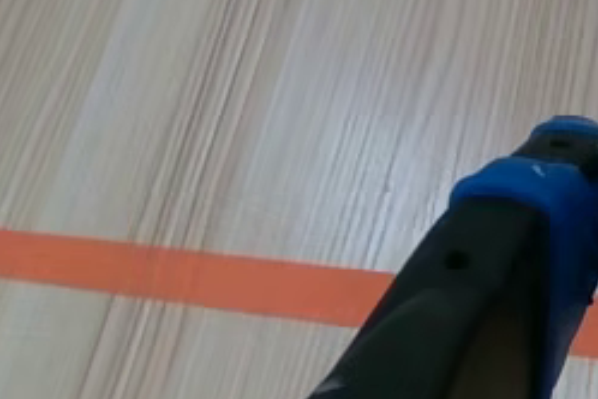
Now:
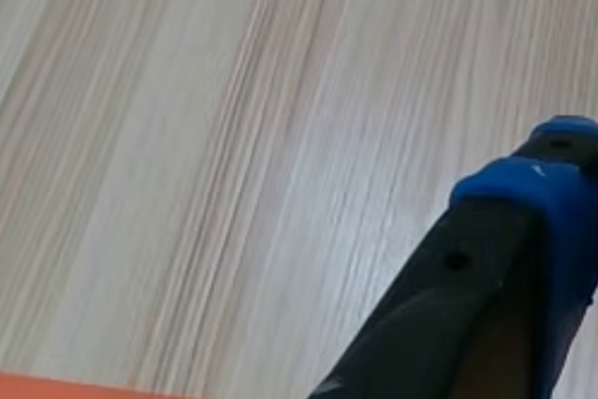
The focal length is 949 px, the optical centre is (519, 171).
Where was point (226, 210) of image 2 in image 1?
[226, 73]
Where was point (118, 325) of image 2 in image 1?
[119, 183]
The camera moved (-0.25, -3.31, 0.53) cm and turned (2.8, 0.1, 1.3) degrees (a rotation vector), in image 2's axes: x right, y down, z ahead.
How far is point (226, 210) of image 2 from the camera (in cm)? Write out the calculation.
Same point in image 1: (226, 73)
Lens distortion: small
Without the rotation = (226, 73) rotated by (-2.8, -0.1, -1.3) degrees = (224, 126)
Shift in y = 126 - 210 = -84 px
Pixels from centre = 126 - 171 = -45 px
Depth = (focal length × move down - pixels from centre × move ahead) / shift = (949 × (-3.31) - (-45) × 0.53) / (-84) = (-3141.19 - (-23.85)) / (-84) = -3117.34 / (-84) = 37.1 cm
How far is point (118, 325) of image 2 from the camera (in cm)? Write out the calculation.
Same point in image 1: (119, 183)
Lens distortion: small
Without the rotation = (119, 183) rotated by (-2.8, -0.1, -1.3) degrees = (117, 239)
Shift in y = 239 - 325 = -86 px
Pixels from centre = 239 - 171 = 68 px
Depth = (focal length × move down - pixels from centre × move ahead) / shift = (949 × (-3.31) - 68 × 0.53) / (-86) = (-3141.19 - 36.04) / (-86) = -3177.23 / (-86) = 36.9 cm
